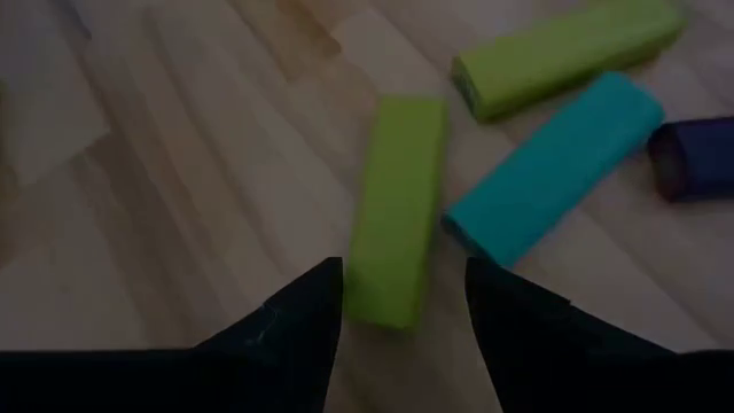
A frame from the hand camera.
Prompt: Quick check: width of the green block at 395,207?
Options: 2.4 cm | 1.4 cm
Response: 2.4 cm

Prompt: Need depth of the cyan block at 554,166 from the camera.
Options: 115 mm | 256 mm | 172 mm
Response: 115 mm

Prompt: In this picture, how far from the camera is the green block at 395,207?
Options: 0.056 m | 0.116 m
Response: 0.116 m

